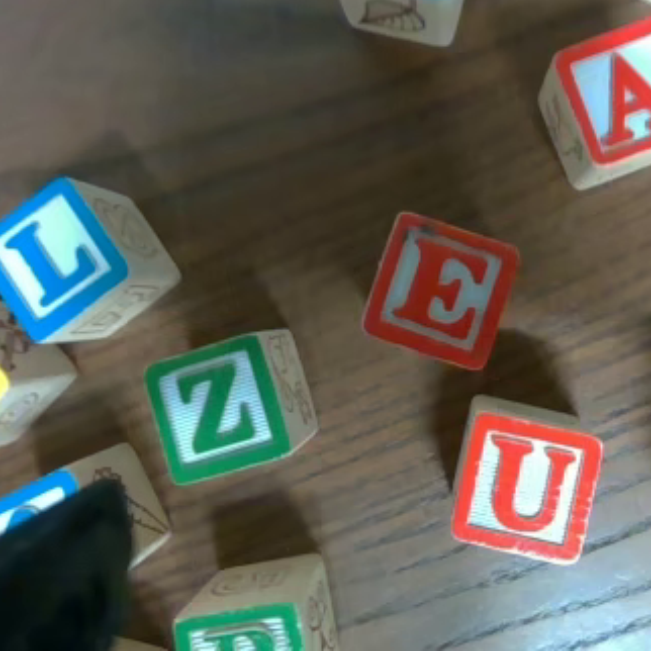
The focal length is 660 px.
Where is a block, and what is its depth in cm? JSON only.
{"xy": [633, 104], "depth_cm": 15.0}
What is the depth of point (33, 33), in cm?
19.1
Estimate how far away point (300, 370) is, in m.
0.179
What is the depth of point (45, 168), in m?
0.189
